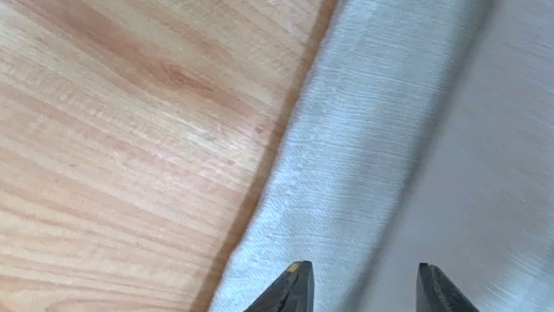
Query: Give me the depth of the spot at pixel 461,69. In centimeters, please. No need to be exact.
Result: Depth: 18 cm.
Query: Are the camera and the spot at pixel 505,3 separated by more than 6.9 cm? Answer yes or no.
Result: yes
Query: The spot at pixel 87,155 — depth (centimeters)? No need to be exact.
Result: Close to 17 cm.
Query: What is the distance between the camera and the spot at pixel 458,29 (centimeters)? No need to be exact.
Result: Roughly 17 cm from the viewpoint.
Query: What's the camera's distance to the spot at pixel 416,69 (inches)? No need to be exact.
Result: Approximately 7 in.
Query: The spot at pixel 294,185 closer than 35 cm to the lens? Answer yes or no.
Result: yes
